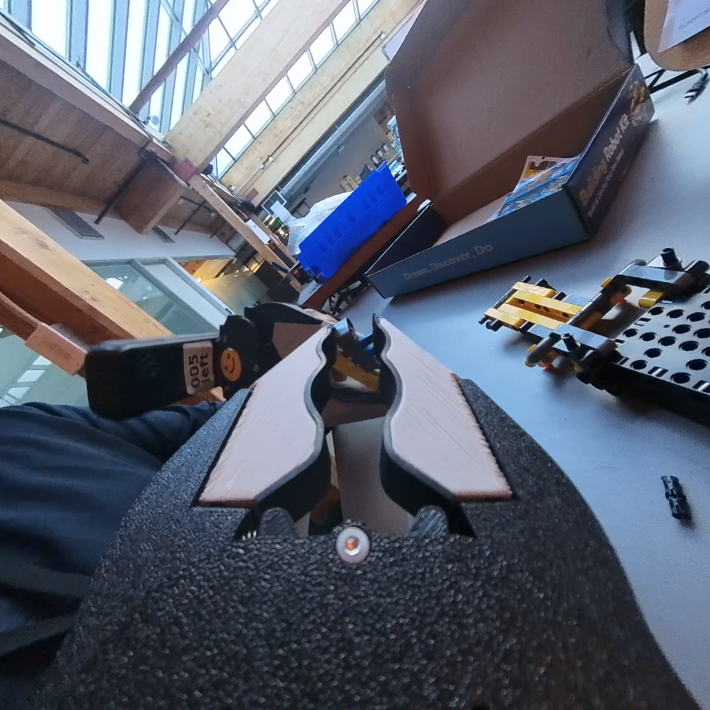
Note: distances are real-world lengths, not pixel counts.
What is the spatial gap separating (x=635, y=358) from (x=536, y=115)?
1.437 feet

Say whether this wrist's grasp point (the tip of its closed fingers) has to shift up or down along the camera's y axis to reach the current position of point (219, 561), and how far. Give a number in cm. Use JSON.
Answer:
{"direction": "down", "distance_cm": 4.8}

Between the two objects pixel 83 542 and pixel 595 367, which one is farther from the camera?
pixel 83 542

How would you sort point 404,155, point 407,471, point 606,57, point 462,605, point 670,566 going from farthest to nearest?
point 404,155
point 606,57
point 670,566
point 407,471
point 462,605

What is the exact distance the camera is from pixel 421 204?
2.085 ft

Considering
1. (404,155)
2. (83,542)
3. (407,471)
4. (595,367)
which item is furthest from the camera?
(404,155)

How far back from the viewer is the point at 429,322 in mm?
375

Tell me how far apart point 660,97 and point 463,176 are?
24.4 centimetres

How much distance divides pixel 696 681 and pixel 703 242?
0.23 metres

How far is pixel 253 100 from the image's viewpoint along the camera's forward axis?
4251 millimetres

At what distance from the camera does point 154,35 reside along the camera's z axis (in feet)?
12.66

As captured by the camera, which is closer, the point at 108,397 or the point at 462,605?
the point at 462,605

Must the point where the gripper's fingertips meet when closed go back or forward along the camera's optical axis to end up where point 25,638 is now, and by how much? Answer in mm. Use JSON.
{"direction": "forward", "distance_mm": 23}

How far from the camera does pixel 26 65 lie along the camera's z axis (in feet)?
7.60

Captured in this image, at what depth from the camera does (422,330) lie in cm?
37.3

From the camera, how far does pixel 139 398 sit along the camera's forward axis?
0.18m

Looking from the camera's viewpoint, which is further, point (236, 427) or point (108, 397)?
point (108, 397)

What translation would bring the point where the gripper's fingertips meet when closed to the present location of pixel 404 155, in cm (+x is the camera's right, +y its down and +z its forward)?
(9.5, -36.6, 41.5)

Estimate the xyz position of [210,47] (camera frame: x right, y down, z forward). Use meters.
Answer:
(-2.128, -4.524, 4.378)

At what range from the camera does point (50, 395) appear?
280.8 centimetres

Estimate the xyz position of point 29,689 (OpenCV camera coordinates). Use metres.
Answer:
(-0.179, 0.184, 0.164)

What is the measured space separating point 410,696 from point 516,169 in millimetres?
587

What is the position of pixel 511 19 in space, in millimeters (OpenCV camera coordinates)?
(209, -448, 397)

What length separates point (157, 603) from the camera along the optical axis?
1.76 inches

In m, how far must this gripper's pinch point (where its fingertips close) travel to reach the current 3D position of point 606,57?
0.46

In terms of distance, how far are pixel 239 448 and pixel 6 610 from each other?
0.866 ft

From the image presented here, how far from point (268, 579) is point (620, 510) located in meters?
0.15
